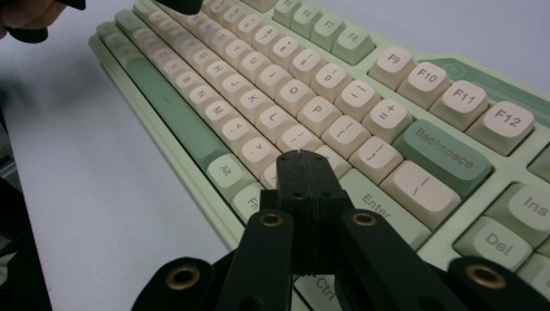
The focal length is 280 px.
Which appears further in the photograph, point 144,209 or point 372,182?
point 144,209

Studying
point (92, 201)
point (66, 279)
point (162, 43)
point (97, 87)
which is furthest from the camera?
point (97, 87)

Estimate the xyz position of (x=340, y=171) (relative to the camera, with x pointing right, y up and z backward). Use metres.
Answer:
(0.030, -0.008, -0.128)

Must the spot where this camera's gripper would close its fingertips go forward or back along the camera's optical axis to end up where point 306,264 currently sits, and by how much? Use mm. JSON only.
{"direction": "back", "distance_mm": 36}

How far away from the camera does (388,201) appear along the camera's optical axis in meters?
0.12

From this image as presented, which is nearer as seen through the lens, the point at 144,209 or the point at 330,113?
the point at 330,113

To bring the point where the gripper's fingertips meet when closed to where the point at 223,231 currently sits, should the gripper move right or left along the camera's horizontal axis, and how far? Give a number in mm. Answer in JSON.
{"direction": "left", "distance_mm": 33}

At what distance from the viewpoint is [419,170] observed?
4.66 inches

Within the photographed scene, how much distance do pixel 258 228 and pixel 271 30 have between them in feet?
0.49

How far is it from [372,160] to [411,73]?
0.05 meters

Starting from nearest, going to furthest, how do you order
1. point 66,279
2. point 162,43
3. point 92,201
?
point 66,279 → point 92,201 → point 162,43

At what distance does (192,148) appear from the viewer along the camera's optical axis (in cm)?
15.3

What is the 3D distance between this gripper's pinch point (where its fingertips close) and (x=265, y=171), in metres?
0.03

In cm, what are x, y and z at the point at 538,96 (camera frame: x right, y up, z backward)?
(12.0, 2.7, -12.7)

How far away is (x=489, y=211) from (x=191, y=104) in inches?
6.25

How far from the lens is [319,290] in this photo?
0.343 ft

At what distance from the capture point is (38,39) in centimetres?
21.3

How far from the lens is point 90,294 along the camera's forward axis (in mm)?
150

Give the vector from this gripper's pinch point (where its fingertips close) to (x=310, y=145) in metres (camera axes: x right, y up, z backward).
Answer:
(0.009, 0.011, -0.025)

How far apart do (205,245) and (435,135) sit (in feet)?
0.41

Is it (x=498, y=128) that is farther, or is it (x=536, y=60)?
(x=536, y=60)

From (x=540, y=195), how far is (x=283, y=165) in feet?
0.31

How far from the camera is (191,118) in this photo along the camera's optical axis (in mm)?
164

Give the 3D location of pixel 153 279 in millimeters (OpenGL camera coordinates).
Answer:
(-24, -25, -55)

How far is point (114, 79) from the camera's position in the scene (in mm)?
210

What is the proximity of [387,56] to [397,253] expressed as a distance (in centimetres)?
11.9

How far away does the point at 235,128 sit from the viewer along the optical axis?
15.2 centimetres
